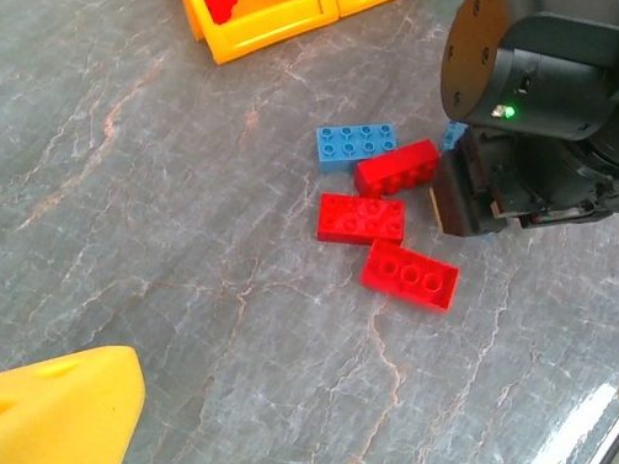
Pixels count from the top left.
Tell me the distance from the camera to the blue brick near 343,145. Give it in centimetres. 38.4
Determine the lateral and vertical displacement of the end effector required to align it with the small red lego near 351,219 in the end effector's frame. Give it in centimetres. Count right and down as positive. -2.2, 10.3
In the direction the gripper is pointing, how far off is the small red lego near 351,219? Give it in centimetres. 24.3
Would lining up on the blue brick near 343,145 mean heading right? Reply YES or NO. NO
